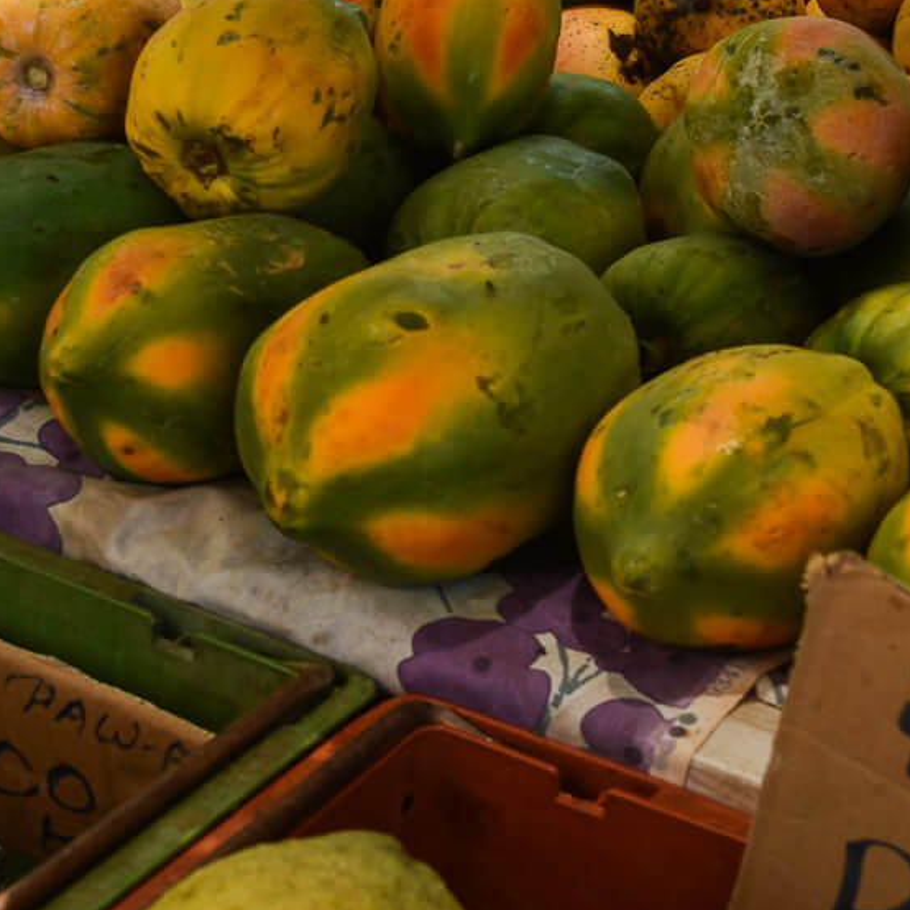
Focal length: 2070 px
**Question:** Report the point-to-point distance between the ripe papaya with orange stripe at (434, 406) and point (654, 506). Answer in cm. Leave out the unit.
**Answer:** 11.1

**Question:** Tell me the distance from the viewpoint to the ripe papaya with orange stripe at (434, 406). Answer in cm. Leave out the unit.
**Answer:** 93.9

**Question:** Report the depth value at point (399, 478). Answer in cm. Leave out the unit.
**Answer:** 94.3

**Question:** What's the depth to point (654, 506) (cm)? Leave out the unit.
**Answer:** 91.3

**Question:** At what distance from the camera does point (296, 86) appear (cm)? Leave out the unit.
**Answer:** 108.8

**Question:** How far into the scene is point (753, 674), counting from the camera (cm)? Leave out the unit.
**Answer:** 96.0

